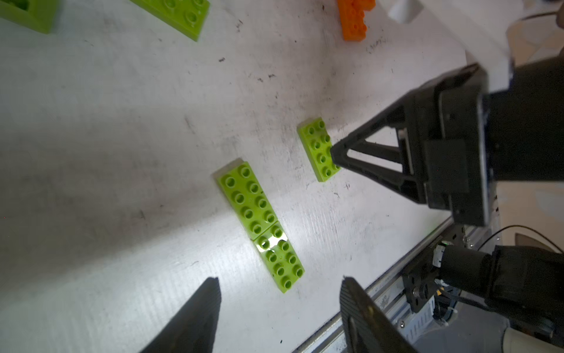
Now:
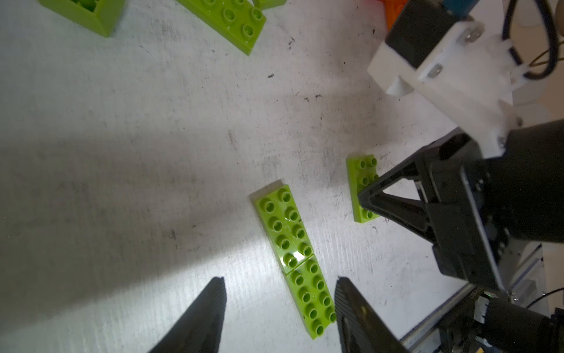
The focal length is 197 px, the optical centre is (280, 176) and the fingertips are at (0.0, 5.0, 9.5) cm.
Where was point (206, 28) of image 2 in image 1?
[149, 17]
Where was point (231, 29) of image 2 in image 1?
[174, 16]
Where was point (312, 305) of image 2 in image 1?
[279, 264]
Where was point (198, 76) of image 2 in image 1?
[148, 65]
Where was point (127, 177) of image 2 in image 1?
[89, 167]
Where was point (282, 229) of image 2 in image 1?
[244, 201]
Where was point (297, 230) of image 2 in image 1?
[259, 201]
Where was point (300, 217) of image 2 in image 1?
[261, 190]
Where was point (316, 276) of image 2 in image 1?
[282, 240]
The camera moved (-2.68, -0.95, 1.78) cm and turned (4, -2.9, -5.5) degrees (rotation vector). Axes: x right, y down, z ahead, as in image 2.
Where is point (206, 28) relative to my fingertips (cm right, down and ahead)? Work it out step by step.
Same point in image 1: (149, 17)
Lens distortion: small
Without the rotation = (149, 17) rotated by (-4, 2.9, 5.5) degrees = (183, 32)
Parallax in x = 183 − 206 = -23 px
Pixels from centre = 183 − 280 = -97 px
Depth = (focal length × move right − pixels from centre × move ahead) ÷ parallax = (197 × (-2.68) − (-97) × 1.78) ÷ (-23) = (-527.96 − (-172.66)) ÷ (-23) = -355.3 ÷ (-23) = 15.4 cm
Right of the camera ≈ -5.8 cm
Down from the camera ≈ -10.9 cm
Offset = (right, down, depth) − fingertips = (-5.8, -10.9, 15.4) − (0.0, 5.0, 9.5) = (-5.8, -15.9, 5.9) cm
Between the fingers? no
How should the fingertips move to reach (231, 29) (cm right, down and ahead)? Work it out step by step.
Same point in image 1: (174, 16)
Lens distortion: small
Without the rotation = (174, 16) rotated by (-4, 2.9, 5.5) degrees = (205, 33)
Parallax in x = 205 − 231 = -26 px
Pixels from centre = 205 − 280 = -75 px
Depth = (focal length × move right − pixels from centre × move ahead) ÷ parallax = (197 × (-2.68) − (-75) × 1.78) ÷ (-26) = (-527.96 − (-133.5)) ÷ (-26) = -394.46 ÷ (-26) = 15.2 cm
Right of the camera ≈ -3.8 cm
Down from the camera ≈ -10.6 cm
Offset = (right, down, depth) − fingertips = (-3.8, -10.6, 15.2) − (0.0, 5.0, 9.5) = (-3.8, -15.6, 5.7) cm
Between the fingers? no
